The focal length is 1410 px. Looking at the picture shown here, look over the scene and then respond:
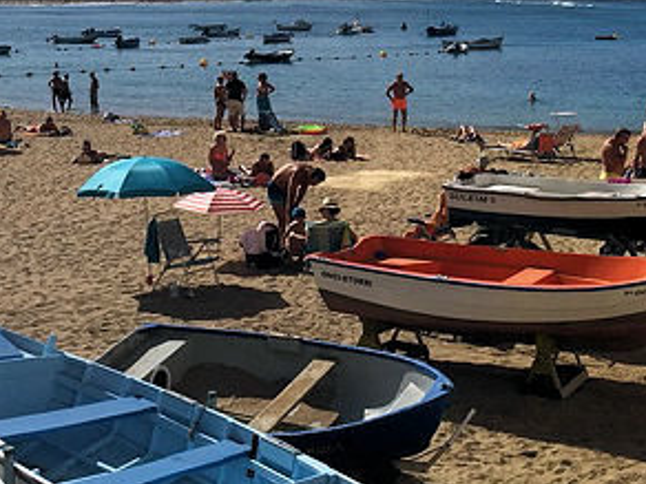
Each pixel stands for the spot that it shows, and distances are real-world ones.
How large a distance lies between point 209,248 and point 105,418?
8.46 m

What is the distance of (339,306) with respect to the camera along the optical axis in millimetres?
11396

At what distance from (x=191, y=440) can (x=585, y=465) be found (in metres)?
3.31

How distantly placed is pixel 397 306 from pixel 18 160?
51.2 ft

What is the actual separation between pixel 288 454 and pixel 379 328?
433 centimetres

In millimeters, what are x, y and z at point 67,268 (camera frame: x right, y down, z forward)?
(-2739, 312, 15235)

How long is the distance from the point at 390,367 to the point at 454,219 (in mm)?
7032

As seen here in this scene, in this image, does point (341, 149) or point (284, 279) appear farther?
point (341, 149)

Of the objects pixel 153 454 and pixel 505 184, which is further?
pixel 505 184

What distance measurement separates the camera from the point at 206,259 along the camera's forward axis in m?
14.8

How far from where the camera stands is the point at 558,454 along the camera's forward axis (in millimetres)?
10051

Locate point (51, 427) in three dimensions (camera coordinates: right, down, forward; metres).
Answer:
(-1.38, 0.96, 7.22)

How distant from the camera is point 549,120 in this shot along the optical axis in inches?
1750

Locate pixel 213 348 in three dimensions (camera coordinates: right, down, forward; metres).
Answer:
(-0.75, 0.71, 9.61)

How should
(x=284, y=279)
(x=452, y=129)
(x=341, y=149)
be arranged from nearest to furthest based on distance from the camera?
1. (x=284, y=279)
2. (x=341, y=149)
3. (x=452, y=129)

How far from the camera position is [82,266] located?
605 inches

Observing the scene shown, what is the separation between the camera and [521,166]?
85.2 ft

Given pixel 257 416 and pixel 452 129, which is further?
pixel 452 129

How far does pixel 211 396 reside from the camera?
929 cm

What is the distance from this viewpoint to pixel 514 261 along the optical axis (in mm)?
12267

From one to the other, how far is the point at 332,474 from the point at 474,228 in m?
10.5

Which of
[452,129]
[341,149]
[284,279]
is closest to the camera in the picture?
[284,279]

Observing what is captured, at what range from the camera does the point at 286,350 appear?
31.1 ft
